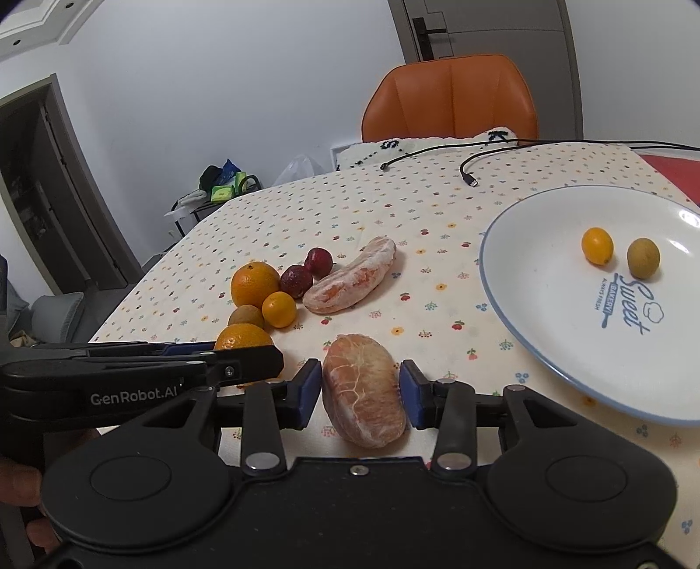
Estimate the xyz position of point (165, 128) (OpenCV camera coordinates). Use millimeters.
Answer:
(-1300, -1076, 1712)

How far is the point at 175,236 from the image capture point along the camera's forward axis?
2041 mm

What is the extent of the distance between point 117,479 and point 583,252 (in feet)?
0.847

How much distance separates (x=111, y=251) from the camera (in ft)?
7.325

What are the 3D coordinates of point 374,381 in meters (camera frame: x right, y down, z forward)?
(0.006, 0.035, 0.123)

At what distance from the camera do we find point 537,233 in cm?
20.3

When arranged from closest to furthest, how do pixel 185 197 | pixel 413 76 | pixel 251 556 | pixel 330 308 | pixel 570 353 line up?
1. pixel 251 556
2. pixel 570 353
3. pixel 330 308
4. pixel 413 76
5. pixel 185 197

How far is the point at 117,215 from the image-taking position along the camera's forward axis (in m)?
2.125

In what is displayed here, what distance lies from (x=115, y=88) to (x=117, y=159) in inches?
23.57

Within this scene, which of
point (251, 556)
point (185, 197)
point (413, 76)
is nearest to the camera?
point (251, 556)

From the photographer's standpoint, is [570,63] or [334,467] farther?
[570,63]

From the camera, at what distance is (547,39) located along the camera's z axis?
103.9 cm

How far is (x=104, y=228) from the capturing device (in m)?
2.088

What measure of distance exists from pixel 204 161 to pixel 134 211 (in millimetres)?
952

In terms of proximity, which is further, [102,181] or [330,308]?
[102,181]

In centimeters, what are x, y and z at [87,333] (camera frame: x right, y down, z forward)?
(-124.9, 20.4, 110.3)

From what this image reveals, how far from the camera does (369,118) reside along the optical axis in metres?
0.808

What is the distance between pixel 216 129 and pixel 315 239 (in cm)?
184.2

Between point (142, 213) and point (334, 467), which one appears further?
point (142, 213)

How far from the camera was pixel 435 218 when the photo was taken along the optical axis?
0.979 feet

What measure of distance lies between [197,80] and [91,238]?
69.12 inches

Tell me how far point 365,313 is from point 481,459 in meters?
0.129

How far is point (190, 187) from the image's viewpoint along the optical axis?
198.5 centimetres
